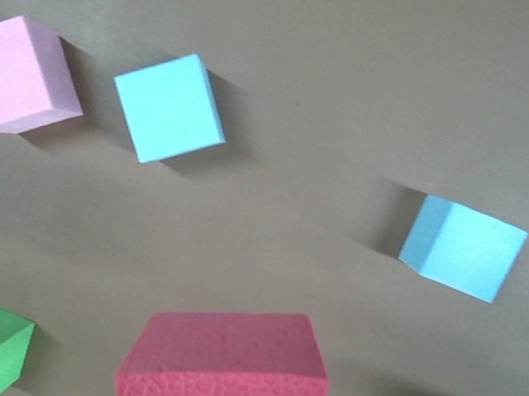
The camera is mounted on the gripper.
Suppose a person claims the light blue block at pixel (167, 98) is closer to the lens than the dimpled foam pink cube at pixel (221, 392). Is that person wrong or right?
wrong
Moving at the same steady speed straight from the camera, which could the gripper reach first, the dimpled foam pink cube at pixel (221, 392) or the light blue block at pixel (167, 98)?
the dimpled foam pink cube
